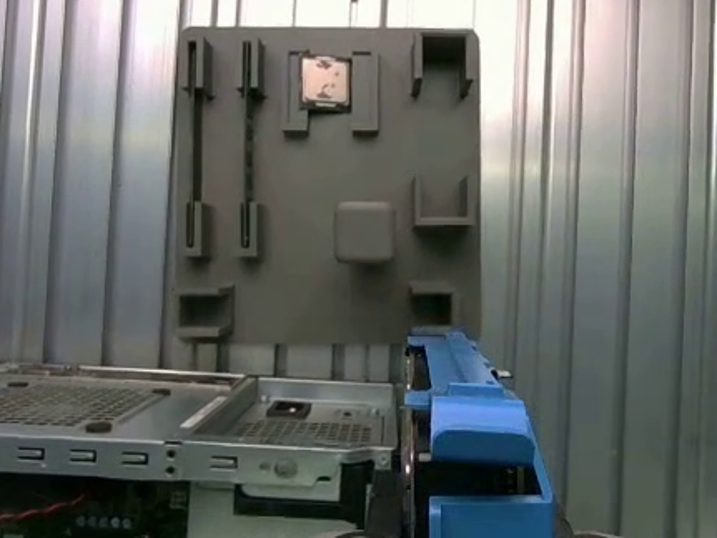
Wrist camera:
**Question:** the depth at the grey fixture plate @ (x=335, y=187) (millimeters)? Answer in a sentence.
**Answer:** From the lens, the grey fixture plate @ (x=335, y=187) is about 449 millimeters away.

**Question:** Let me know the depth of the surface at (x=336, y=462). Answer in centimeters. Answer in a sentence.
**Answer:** The estimated depth of the surface at (x=336, y=462) from the camera is 28.7 centimeters.

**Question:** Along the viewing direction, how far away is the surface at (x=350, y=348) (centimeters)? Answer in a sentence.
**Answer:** Looking through the camera, the surface at (x=350, y=348) is about 45.7 centimeters away.

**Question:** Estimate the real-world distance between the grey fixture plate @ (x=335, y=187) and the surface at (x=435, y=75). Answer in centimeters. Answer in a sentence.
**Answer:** A string stretched from the grey fixture plate @ (x=335, y=187) to the surface at (x=435, y=75) would measure 10.3 centimeters.

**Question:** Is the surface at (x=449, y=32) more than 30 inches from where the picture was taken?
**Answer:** No.

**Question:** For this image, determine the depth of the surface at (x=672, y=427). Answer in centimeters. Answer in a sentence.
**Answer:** The surface at (x=672, y=427) lies at roughly 44.6 centimeters from the camera.

